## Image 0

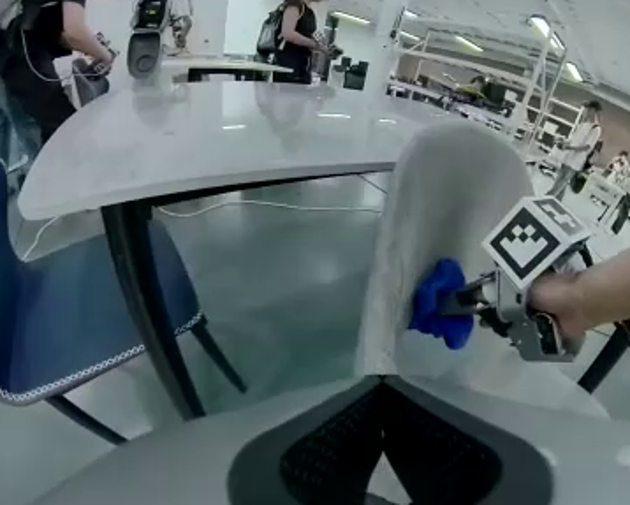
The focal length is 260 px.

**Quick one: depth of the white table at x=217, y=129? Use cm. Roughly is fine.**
28 centimetres

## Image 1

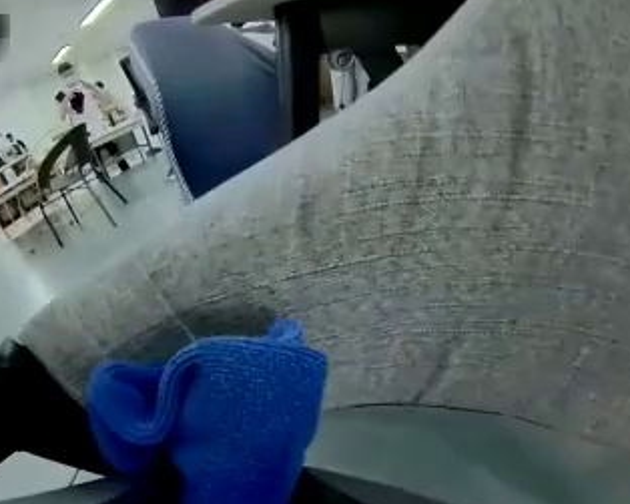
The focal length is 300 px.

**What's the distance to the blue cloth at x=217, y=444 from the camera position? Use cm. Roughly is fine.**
7 centimetres

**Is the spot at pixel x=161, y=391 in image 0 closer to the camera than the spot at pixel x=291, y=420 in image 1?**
no

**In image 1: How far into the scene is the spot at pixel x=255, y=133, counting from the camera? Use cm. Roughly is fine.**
72 centimetres

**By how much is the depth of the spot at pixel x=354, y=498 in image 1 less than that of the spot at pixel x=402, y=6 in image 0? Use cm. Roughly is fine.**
227 centimetres

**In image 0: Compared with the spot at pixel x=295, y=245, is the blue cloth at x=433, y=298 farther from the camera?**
no

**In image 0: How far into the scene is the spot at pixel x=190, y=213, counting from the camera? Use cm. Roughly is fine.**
147 centimetres

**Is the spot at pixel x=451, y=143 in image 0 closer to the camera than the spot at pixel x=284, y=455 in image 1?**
no

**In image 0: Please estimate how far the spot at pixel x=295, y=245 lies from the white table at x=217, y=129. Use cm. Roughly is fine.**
105 centimetres

